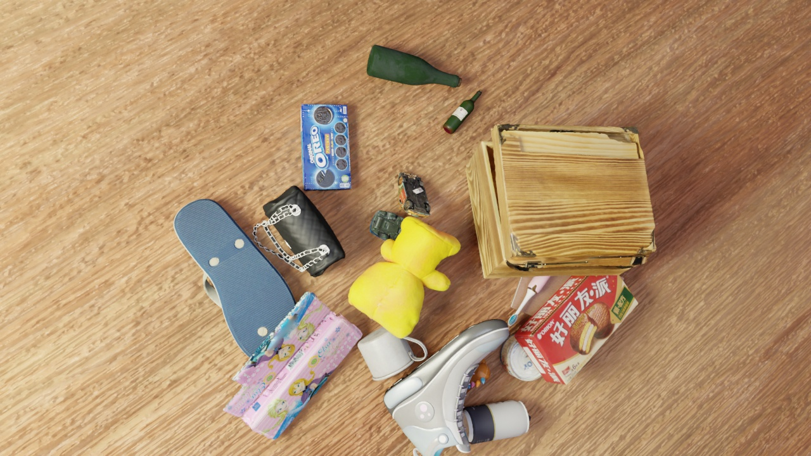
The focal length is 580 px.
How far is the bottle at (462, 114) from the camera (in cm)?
108.8
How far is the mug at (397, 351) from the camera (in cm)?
99.6
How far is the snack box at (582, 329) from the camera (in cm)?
107.6
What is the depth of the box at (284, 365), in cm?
94.1
